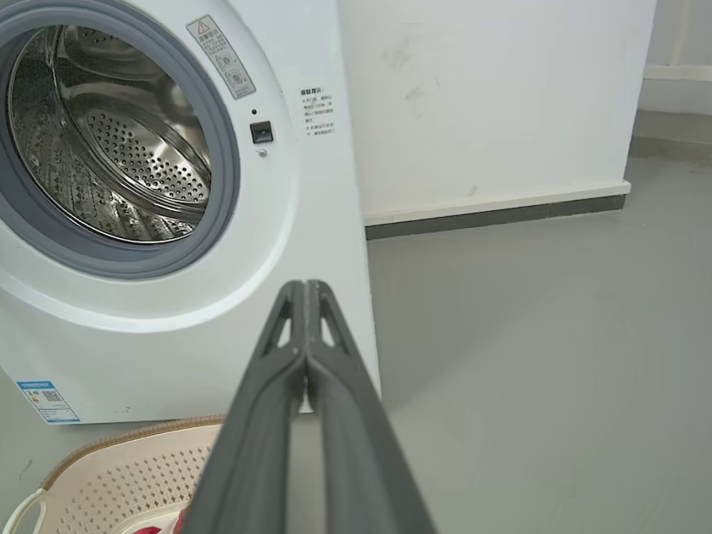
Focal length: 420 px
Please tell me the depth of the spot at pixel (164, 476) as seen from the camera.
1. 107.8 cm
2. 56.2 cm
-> 2.
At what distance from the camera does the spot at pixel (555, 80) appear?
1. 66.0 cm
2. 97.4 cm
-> 2.
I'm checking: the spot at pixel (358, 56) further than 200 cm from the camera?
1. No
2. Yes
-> 1.
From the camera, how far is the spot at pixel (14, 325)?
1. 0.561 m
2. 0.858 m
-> 1.
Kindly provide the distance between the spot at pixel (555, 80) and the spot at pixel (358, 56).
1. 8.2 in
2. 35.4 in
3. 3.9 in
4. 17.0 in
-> 4.
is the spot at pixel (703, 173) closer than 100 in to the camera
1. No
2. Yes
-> 2.
